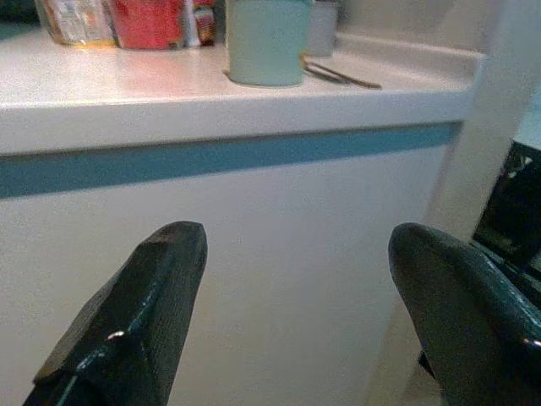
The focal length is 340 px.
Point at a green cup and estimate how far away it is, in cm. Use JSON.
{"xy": [266, 43], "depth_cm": 31.8}
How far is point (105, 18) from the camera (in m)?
0.596
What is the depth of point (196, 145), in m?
0.313
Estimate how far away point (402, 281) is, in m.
0.095
